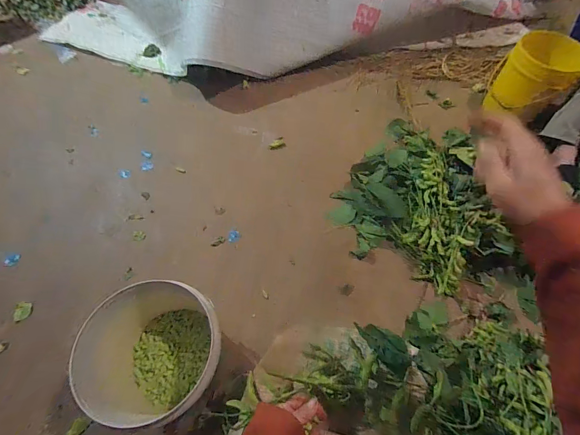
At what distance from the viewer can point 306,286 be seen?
953mm

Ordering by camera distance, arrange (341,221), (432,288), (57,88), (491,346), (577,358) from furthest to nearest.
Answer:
1. (57,88)
2. (341,221)
3. (432,288)
4. (491,346)
5. (577,358)

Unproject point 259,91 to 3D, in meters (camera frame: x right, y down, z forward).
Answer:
(-0.137, -0.579, 1.398)

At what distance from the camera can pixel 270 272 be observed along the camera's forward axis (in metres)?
0.97

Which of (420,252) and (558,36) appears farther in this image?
(558,36)

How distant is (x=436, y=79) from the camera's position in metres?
1.43

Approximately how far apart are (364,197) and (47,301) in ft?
3.52

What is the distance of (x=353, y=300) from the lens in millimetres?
918

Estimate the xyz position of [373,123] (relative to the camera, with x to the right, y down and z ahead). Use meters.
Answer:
(0.346, -0.387, 1.244)

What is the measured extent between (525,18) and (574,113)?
36.17 inches

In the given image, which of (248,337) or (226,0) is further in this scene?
(226,0)

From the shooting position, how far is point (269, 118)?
4.179 feet

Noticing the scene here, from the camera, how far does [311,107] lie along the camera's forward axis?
1329mm

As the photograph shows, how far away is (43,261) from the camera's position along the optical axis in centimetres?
101.1

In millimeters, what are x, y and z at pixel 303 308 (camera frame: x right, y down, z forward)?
(42, 280, 924)

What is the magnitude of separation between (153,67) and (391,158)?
1.14m

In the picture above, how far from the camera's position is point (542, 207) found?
0.854 feet

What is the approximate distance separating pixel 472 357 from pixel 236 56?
4.448ft

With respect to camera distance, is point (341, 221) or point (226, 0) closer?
point (341, 221)

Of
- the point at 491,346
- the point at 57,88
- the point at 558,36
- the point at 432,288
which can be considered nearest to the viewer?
the point at 491,346

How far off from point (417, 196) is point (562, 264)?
2.474ft

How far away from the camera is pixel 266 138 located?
4.025 ft

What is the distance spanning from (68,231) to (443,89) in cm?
165.1
